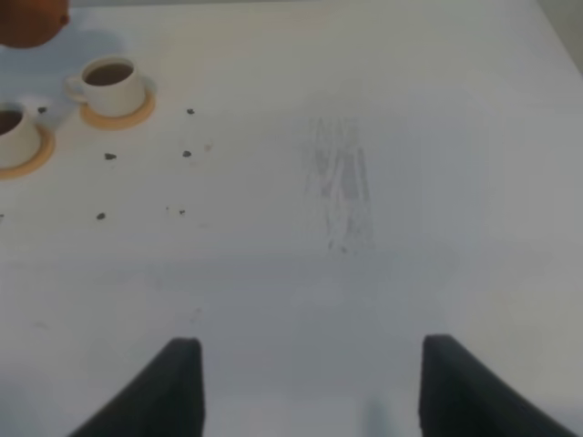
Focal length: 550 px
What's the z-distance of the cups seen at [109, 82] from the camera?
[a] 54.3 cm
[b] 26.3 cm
[a] 54.3 cm
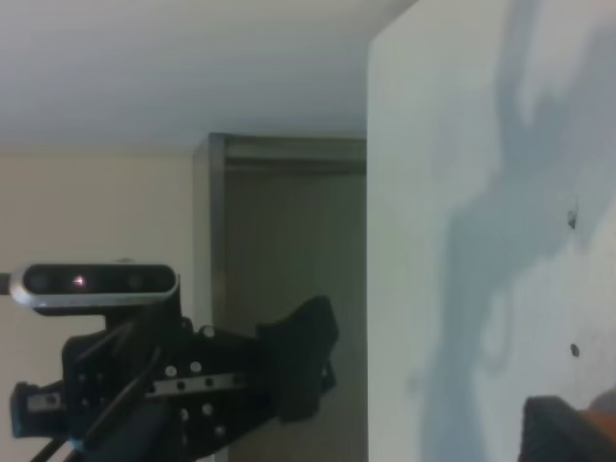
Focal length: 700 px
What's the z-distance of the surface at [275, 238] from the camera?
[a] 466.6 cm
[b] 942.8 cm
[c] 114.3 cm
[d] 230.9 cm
[c] 114.3 cm
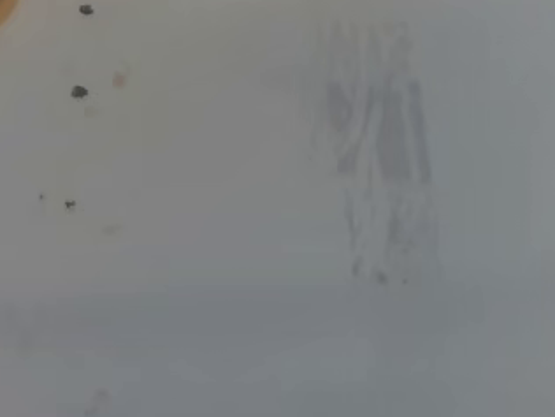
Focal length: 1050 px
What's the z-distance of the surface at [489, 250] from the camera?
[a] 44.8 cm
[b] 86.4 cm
[a] 44.8 cm
